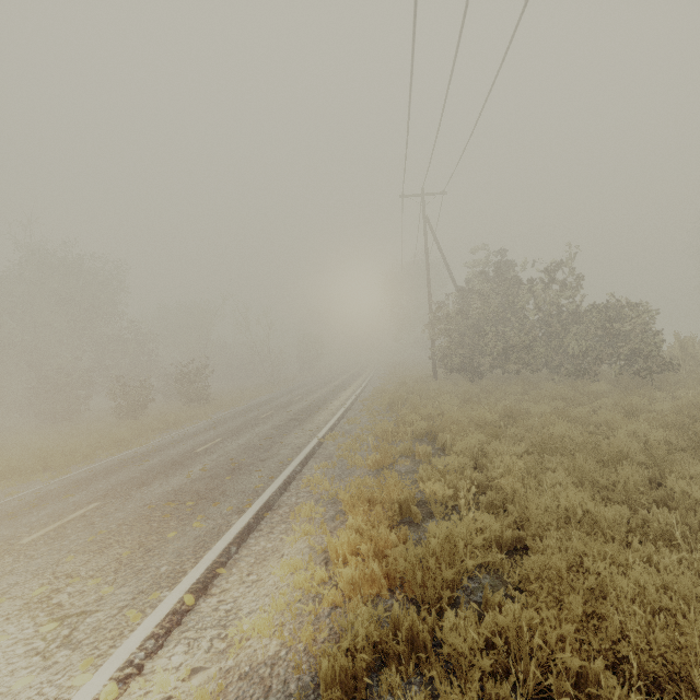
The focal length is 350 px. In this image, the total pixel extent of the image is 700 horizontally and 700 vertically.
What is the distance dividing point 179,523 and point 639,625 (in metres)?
6.12

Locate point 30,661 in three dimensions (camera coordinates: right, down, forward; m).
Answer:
(-3.05, 2.96, 3.33)

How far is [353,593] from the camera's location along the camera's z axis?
390 cm

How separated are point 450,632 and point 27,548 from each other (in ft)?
21.7

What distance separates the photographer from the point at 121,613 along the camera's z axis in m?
3.89

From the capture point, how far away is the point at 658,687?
8.79 ft

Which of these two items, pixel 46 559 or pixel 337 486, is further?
pixel 337 486

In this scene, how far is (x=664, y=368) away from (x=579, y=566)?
12050mm

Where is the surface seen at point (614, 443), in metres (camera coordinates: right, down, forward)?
(4.74, 1.68, 6.29)

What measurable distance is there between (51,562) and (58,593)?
3.32 feet

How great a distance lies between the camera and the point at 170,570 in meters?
4.61

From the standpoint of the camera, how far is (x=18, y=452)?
1570 centimetres

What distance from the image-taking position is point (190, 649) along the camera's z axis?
11.4 feet

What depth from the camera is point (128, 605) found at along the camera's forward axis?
4.00 m

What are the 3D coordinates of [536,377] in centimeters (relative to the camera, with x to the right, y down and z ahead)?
(871, 130, 1634)

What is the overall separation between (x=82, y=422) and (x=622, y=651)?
96.4ft

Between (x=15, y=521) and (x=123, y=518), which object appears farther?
(x=15, y=521)

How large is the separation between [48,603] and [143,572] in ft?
3.21

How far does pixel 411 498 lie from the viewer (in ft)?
18.4

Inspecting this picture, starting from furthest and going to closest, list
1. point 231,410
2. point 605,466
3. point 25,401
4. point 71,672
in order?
1. point 25,401
2. point 231,410
3. point 605,466
4. point 71,672

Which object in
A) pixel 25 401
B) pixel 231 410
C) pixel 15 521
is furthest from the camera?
pixel 25 401

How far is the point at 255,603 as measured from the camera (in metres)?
4.04

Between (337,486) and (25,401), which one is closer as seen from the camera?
(337,486)
